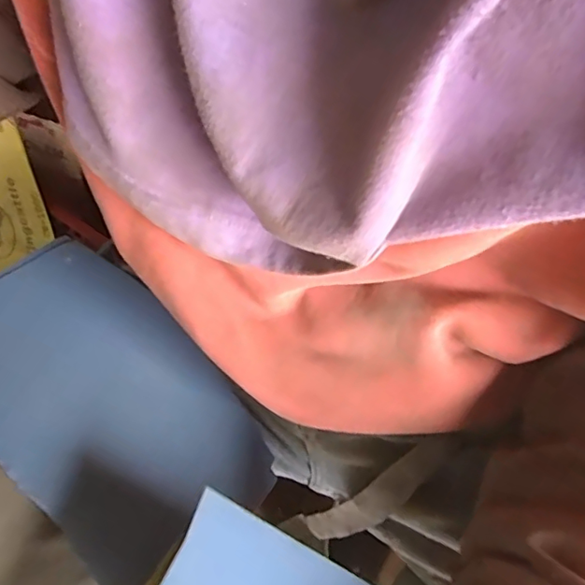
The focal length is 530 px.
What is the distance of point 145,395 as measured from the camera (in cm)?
31.2

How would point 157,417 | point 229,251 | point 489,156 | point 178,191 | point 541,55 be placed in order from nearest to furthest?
point 541,55 < point 489,156 < point 178,191 < point 229,251 < point 157,417

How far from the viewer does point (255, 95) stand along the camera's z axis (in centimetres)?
17.8

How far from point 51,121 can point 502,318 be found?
47.3 cm

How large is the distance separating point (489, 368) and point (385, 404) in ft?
0.20

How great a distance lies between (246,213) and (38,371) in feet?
0.51

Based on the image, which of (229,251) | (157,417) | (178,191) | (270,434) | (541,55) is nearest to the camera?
(541,55)

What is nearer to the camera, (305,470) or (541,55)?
(541,55)

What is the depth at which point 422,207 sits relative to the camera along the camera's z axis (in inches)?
7.40

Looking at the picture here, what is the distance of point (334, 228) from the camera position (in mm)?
184

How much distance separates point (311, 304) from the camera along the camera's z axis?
29.7 centimetres

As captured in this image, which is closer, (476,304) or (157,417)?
(476,304)

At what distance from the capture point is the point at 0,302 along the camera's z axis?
13.05 inches

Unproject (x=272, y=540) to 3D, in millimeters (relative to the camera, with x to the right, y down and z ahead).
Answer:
(-9, 108, 223)

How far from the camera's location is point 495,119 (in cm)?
16.0

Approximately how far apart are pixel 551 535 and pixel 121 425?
0.731ft

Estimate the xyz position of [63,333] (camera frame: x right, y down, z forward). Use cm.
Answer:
(-14.3, 2.6, 32.2)

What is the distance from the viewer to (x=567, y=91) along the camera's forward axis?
0.14 m

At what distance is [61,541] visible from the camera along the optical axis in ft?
0.82

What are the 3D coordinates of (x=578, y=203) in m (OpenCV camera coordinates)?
(0.080, -0.024, 0.155)

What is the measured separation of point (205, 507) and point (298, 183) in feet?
0.46

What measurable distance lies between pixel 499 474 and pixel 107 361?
0.24 meters
